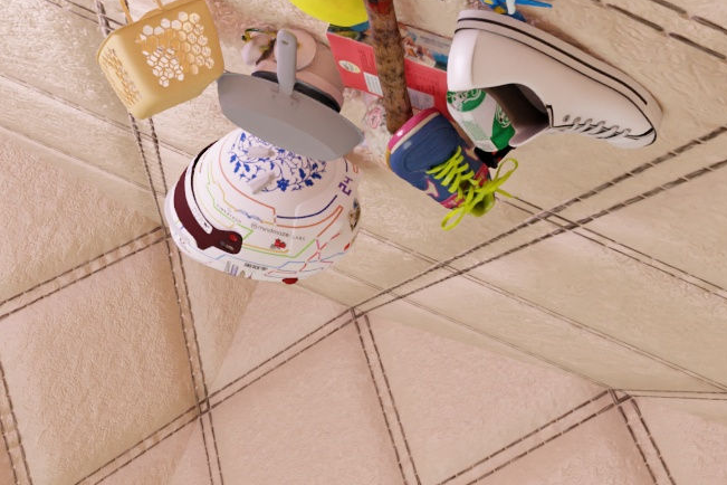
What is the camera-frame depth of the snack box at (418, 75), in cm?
112.4
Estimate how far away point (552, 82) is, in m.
0.928
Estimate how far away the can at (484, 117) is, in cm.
108.0
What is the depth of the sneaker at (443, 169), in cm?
116.8
